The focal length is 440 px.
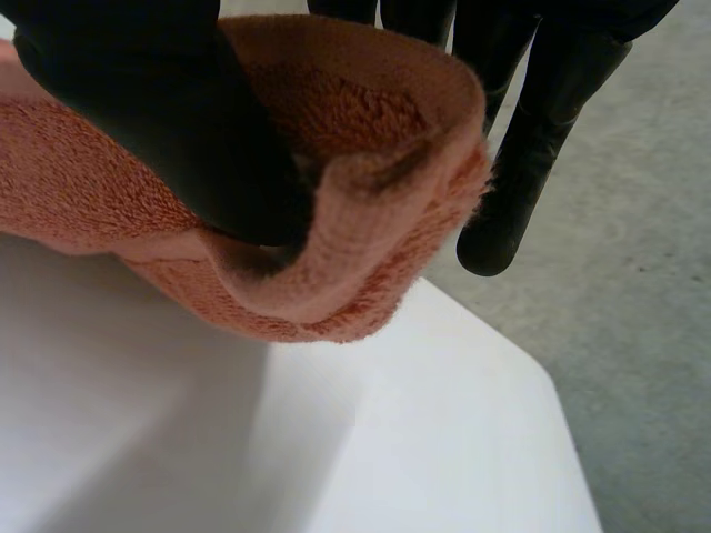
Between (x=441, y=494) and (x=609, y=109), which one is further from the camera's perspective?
(x=609, y=109)

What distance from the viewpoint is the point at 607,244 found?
64.8 centimetres

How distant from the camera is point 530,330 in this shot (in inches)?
28.06

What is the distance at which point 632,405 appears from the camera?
27.73 inches

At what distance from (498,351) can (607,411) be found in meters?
0.24

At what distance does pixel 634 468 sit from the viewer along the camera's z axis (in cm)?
73.3

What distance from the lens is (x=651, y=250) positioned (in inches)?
25.00

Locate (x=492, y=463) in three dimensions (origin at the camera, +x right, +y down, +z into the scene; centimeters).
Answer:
(13.1, 18.7, 40.4)

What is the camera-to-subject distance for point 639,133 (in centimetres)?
59.8

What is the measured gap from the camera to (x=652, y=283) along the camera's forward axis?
647 mm

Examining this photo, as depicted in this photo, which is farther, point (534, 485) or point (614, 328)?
point (614, 328)

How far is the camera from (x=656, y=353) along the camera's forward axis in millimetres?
673

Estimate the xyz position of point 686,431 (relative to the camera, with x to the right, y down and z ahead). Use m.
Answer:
(0.536, 0.270, 0.694)

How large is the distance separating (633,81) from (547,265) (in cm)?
27.7

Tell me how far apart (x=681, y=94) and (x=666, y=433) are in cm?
52.2

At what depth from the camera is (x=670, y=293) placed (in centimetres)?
64.5

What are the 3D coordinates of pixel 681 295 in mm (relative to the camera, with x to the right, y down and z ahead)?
(489, 49, 641)

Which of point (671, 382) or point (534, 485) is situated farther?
point (671, 382)

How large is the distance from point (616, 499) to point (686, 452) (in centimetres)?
14.4

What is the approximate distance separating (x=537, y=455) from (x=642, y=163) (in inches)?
16.85

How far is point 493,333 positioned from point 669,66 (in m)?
0.44
